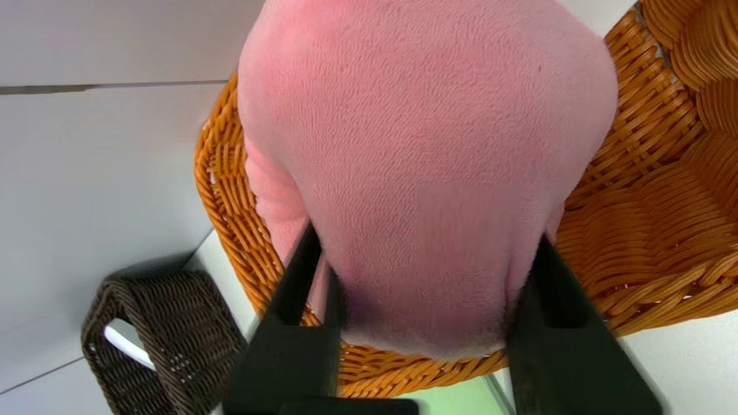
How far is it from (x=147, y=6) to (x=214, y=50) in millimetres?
45

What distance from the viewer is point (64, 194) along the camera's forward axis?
0.910ft

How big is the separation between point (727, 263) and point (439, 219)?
95 mm

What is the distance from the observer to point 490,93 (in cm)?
7.5

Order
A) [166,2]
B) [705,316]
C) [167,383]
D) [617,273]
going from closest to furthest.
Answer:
[705,316] < [617,273] < [166,2] < [167,383]

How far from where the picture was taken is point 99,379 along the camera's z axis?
620 millimetres

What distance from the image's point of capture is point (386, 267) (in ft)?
0.281

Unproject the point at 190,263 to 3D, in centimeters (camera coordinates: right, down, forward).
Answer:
(-23.5, 7.3, 55.4)

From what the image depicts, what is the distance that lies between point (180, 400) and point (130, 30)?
0.361 meters

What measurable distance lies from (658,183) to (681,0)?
0.069 meters

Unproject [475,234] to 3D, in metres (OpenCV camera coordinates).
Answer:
(0.020, 0.005, 0.080)

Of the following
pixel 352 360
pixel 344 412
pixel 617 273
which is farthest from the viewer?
pixel 352 360

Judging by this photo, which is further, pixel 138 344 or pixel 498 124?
pixel 138 344

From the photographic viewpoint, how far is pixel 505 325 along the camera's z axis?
0.285ft

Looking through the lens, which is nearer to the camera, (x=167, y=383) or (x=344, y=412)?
(x=344, y=412)

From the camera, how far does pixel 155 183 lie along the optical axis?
32.2cm

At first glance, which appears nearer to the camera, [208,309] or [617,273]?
[617,273]

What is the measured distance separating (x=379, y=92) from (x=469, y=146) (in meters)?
0.019

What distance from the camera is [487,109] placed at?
0.245 feet

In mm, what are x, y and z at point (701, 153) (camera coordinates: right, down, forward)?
(130, -21, 160)

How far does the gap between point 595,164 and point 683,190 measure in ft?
0.151

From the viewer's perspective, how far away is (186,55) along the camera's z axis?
0.699 feet

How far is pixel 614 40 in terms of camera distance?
18.3 cm
